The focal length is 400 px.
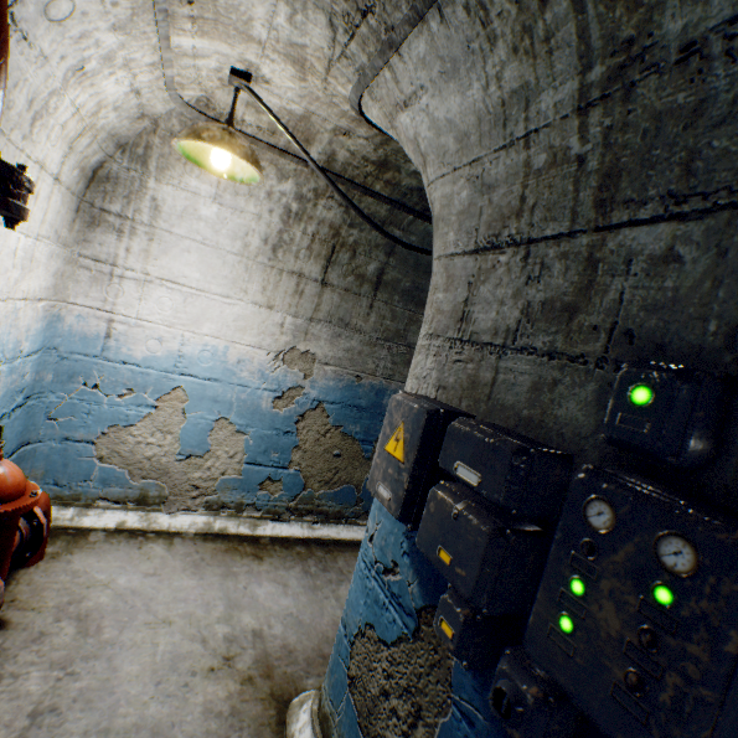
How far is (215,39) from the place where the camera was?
1.87 m

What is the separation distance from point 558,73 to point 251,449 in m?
3.11

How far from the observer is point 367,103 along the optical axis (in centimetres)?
186

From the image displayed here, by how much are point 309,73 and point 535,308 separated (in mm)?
1683

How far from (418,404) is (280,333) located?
2.23 metres

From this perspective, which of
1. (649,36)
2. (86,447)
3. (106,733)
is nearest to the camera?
(649,36)

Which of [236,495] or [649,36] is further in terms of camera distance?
[236,495]

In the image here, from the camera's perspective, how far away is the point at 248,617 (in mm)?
2477

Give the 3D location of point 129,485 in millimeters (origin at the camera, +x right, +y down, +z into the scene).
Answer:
(-1853, 903, 3022)

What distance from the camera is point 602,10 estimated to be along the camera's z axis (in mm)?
946

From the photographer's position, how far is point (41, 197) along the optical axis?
1.99 metres

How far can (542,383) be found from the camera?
109 cm

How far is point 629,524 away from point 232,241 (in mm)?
3046

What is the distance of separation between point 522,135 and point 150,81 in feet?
6.65

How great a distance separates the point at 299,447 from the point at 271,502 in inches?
21.8

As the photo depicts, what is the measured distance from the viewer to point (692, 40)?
82cm

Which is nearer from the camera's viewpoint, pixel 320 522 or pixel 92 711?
pixel 92 711

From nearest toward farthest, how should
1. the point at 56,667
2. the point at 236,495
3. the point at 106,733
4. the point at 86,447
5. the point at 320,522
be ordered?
the point at 106,733
the point at 56,667
the point at 86,447
the point at 236,495
the point at 320,522

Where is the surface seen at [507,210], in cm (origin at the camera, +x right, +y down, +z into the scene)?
(45, -52, 131)

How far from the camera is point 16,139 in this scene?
1.61m

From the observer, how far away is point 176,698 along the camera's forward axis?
184 cm

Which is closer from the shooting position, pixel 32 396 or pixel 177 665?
pixel 177 665

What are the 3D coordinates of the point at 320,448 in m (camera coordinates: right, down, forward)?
(-0.44, 0.73, 3.61)
